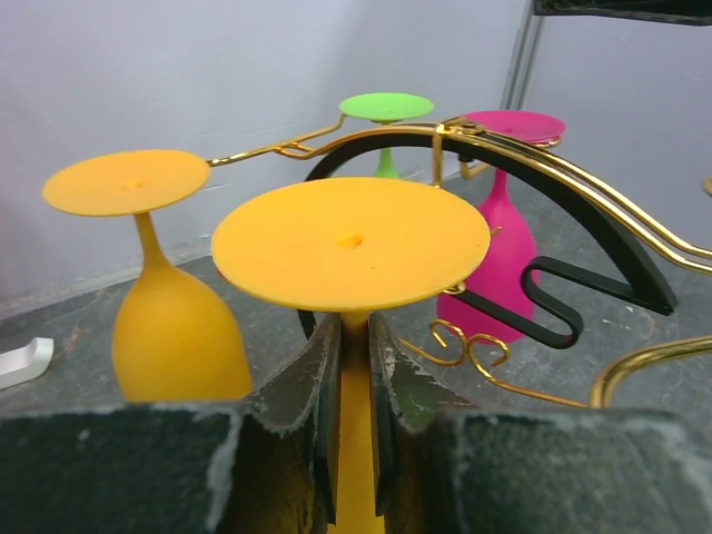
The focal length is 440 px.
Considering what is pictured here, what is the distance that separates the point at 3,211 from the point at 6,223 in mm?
13

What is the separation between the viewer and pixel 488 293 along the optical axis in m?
0.33

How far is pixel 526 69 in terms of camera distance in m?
0.79

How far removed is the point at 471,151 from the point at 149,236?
6.73 inches

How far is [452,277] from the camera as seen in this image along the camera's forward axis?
0.10 meters

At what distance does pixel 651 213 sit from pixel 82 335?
82.9 centimetres

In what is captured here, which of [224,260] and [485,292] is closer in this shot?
[224,260]

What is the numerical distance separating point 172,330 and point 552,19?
79.4cm

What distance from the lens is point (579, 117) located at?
0.75 metres

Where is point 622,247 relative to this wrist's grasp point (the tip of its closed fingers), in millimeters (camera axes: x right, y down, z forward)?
(106, -27, 23)

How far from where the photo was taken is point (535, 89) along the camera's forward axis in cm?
80.2

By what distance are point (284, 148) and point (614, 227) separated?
20.4 cm

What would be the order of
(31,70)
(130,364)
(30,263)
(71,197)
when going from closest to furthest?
(71,197) → (130,364) → (31,70) → (30,263)

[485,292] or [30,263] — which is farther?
[30,263]

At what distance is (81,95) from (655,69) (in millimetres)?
751

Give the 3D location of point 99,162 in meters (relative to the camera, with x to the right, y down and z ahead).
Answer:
(-0.139, -0.055, 0.227)

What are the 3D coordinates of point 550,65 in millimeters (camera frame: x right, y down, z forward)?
(332, -356, 762)

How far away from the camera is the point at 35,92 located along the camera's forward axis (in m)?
0.41

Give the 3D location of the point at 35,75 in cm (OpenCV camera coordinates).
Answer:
(-30.6, -17.8, 40.0)

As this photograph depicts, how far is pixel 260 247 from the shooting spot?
0.12 m

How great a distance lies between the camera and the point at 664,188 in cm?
67.4

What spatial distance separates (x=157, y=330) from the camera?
241 mm

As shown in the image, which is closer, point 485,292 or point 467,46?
point 485,292

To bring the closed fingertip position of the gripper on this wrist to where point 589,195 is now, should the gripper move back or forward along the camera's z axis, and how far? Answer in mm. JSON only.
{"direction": "forward", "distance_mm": 22}

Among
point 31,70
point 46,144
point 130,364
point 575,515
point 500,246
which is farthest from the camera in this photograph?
point 46,144

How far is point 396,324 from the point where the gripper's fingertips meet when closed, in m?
0.36

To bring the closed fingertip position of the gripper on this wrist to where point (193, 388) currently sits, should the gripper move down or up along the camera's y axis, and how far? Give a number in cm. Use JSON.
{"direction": "down", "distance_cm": 5.4}
